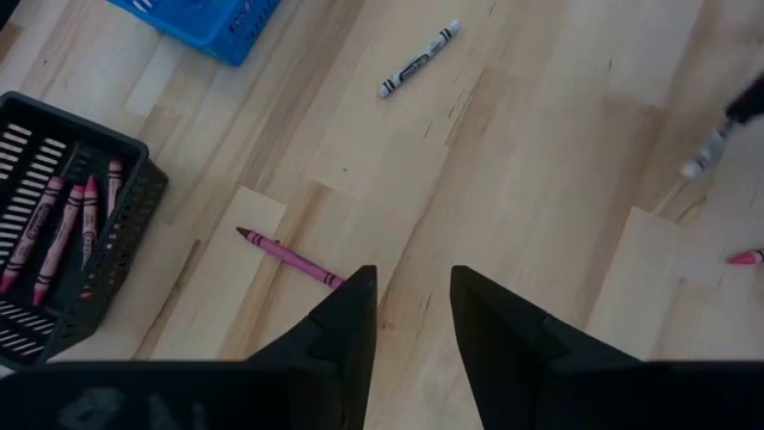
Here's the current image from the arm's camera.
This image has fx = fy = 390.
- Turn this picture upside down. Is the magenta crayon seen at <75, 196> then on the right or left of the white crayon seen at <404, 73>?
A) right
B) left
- A)
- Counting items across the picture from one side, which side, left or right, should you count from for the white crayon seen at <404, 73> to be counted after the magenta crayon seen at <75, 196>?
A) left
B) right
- A)
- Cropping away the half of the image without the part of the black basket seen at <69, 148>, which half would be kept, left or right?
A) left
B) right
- A)
